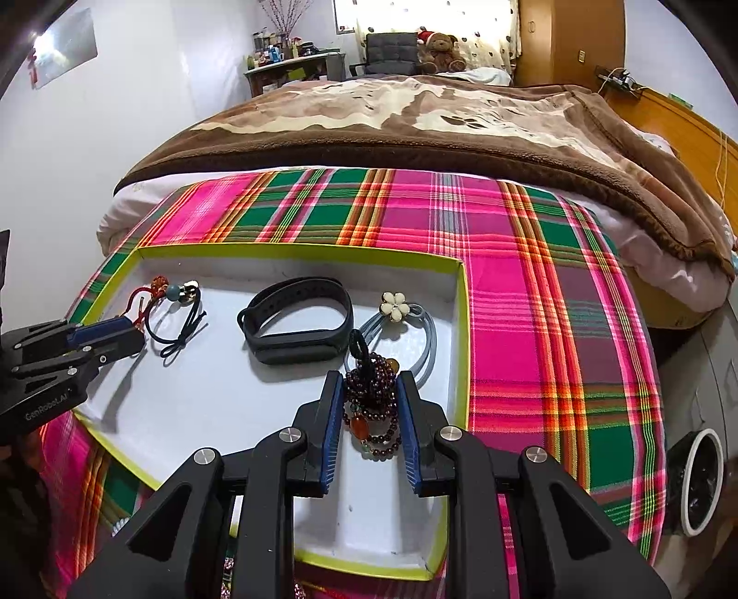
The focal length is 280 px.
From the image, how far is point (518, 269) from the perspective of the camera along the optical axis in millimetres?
182

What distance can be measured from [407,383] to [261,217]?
22.1 cm

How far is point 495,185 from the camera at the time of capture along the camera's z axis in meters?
0.252

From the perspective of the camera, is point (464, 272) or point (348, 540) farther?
point (464, 272)

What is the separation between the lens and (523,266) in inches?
7.18

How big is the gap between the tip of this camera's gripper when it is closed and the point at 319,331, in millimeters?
38

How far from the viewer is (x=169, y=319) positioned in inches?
7.02

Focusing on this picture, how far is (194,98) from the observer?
121.6cm

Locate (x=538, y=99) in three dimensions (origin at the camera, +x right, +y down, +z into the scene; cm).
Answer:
(87.9, -108.1, 95.6)

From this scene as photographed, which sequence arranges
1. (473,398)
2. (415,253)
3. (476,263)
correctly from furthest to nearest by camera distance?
(476,263)
(415,253)
(473,398)

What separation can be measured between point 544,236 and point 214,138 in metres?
0.771

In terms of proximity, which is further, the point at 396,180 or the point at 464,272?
the point at 396,180

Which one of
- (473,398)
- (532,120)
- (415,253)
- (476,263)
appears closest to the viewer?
(473,398)

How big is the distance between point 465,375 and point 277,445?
7.7 cm

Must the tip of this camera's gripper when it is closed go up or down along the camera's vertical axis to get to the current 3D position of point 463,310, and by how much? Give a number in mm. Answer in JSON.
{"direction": "up", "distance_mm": 36}

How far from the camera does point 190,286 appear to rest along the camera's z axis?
185 millimetres

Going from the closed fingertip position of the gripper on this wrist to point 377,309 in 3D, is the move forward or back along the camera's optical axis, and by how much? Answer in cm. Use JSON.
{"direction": "forward", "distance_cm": 4.0}

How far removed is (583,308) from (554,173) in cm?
28.7

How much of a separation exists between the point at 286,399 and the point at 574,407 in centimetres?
15.8

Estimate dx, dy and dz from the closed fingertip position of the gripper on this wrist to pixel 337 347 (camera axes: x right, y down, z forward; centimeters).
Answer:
(-1.6, -1.7, 1.6)

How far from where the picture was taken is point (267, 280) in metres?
0.185

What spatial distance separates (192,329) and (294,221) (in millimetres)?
130

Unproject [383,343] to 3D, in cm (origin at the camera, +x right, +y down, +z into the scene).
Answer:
(0.9, 1.9, 15.5)

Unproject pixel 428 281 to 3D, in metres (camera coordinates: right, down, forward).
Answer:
(0.035, -0.015, 0.157)

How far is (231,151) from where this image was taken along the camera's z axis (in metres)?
0.441

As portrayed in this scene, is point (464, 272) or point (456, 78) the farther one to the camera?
point (456, 78)

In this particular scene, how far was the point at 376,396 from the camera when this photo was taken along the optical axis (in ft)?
0.378
